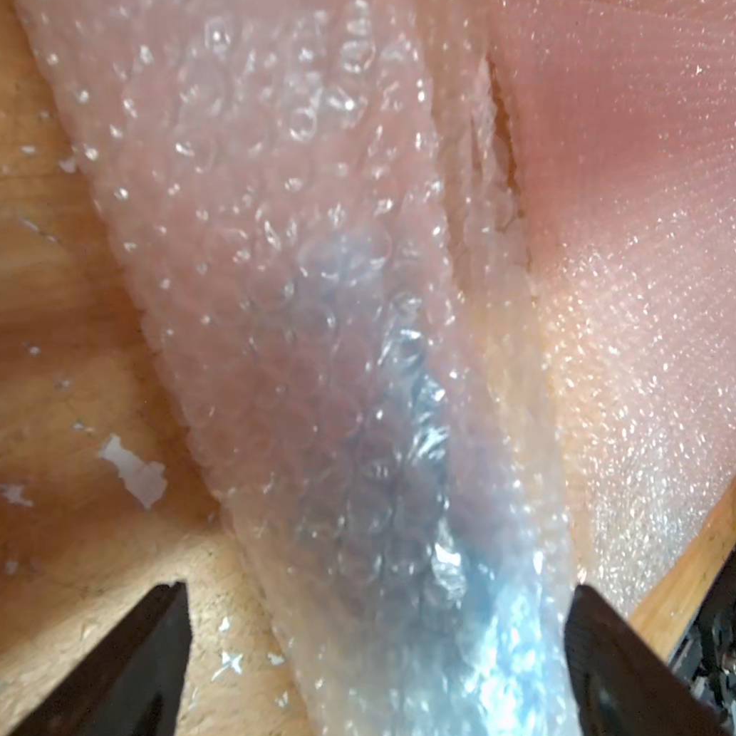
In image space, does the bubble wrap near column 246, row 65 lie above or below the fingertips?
above

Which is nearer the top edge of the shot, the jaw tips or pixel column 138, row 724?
the jaw tips

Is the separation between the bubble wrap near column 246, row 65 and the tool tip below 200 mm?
yep

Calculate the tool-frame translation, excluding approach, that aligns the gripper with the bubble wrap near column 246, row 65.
28 mm to the left and 91 mm up

